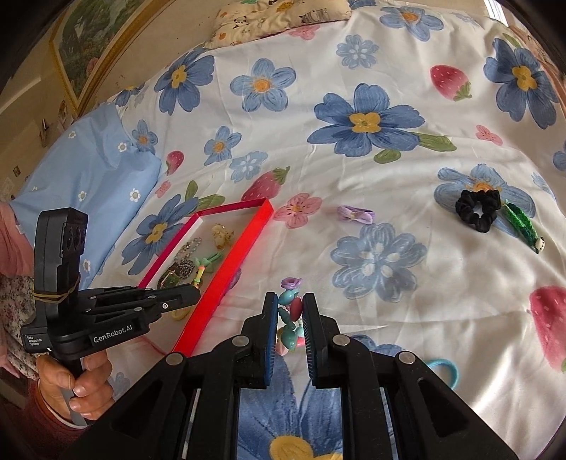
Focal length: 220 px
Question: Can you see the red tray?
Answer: Yes.

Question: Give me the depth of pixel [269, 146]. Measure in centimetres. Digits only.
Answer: 53.1

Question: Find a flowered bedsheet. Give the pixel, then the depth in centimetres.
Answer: [354, 184], 32.3 cm

